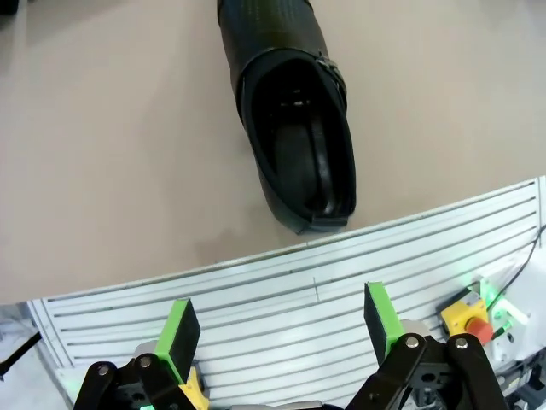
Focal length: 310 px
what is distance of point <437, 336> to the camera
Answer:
approx. 48.5 centimetres
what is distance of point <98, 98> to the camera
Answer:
approx. 25.7 centimetres
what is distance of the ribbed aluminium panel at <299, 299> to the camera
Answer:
approx. 45.3 centimetres
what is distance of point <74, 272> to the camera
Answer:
approx. 28.5 centimetres
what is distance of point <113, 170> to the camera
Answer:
approx. 27.1 centimetres
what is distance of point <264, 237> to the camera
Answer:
approx. 29.3 centimetres
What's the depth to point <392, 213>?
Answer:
approx. 29.8 centimetres
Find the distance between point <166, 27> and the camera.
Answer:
approx. 25.0 centimetres
